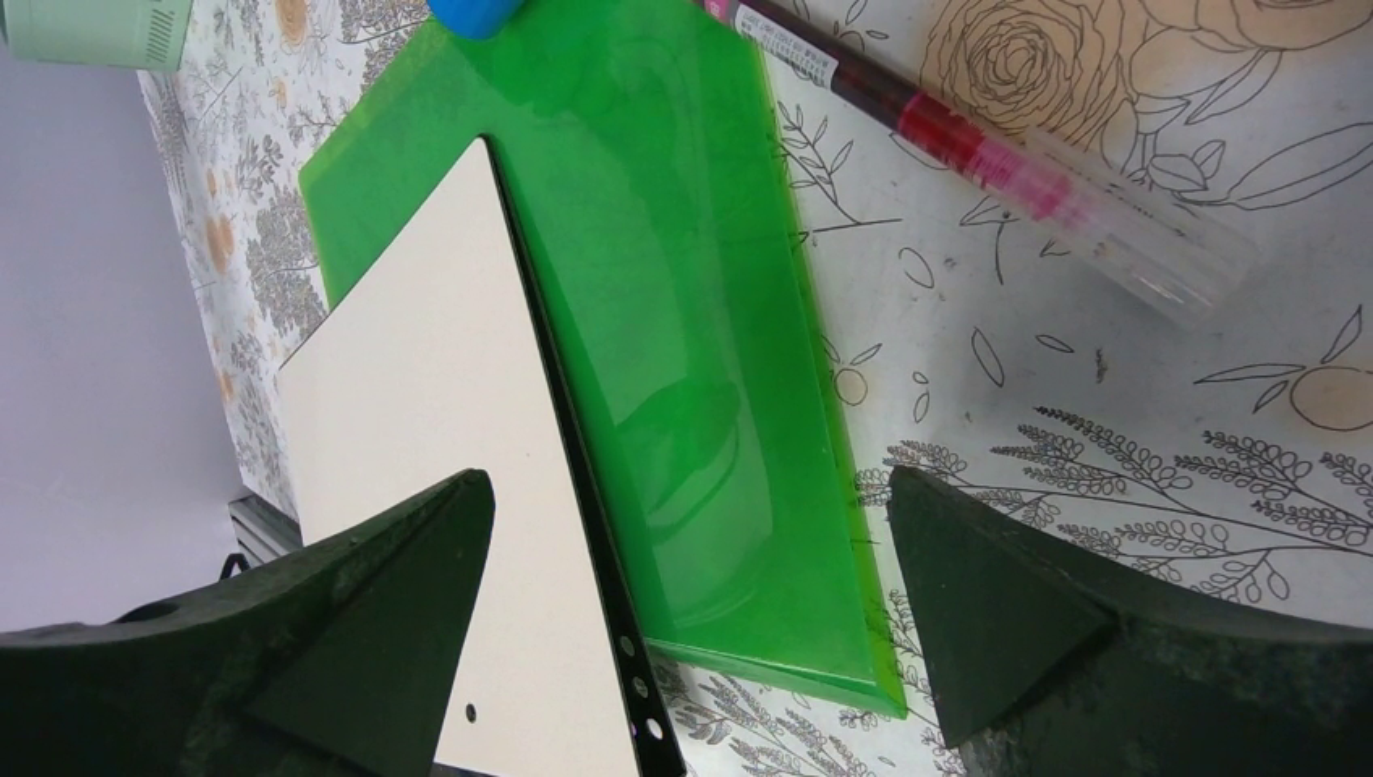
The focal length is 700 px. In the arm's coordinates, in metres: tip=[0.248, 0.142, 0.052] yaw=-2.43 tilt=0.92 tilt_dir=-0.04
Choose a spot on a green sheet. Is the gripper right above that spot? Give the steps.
Green sheet: pixel (612, 93)
Going straight down, the gripper lands at: (816, 428)
Gap right in the image ≈ -0.075 m
Gap up in the image ≈ 0.087 m
Image right, in the arm's axes = (cos(yaw), sin(yaw)) = (cos(-2.43), sin(-2.43)) = (-0.757, -0.653)
Image up, in the arm's axes = (-sin(yaw), cos(yaw)) = (0.653, -0.757)
Move = gap right × image right + gap up × image up = -0.075 × (-0.757, -0.653) + 0.087 × (0.653, -0.757) = (0.114, -0.017) m
New position = tip + move = (0.248, 0.142) + (0.114, -0.017) = (0.362, 0.125) m
Length of the move = √(0.114² + (-0.017)²) = 0.115 m
Lined up (within 0.02 m)? 0.115 ≥ 0.02, so no
